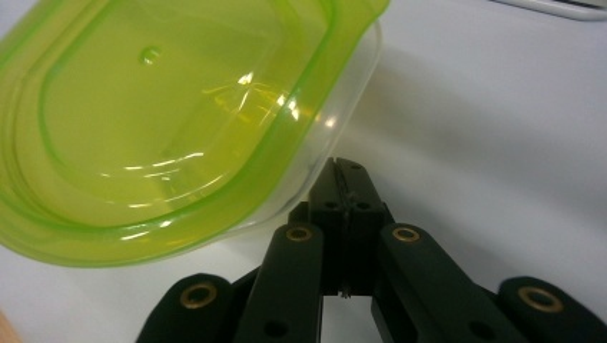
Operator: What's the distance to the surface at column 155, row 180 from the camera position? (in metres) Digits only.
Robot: 0.129
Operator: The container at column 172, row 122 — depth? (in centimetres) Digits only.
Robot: 14.8
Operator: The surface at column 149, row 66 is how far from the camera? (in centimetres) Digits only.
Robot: 17.1
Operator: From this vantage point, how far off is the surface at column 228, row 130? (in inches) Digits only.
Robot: 5.2
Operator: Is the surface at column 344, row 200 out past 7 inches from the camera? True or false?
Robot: False.
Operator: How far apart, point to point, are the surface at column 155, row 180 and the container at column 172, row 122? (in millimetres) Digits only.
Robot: 33
